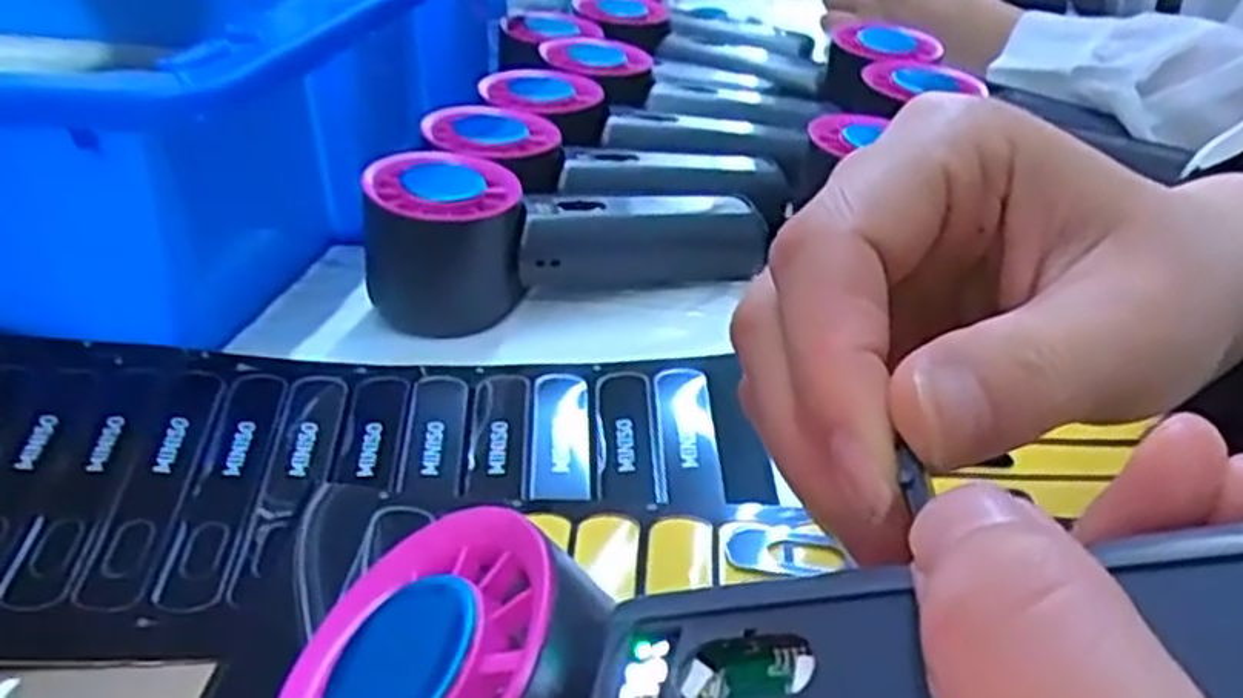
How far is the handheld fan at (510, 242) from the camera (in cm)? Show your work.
Endpoints: (363, 245), (767, 245)
Physical size: about 15.9 cm
Apparent size = 767 - 363 = 404 px
Focal length: about 1020 px
Depth = focal length * physical size / apparent size = 1020 * 15.9 / 404 = 40.1 cm
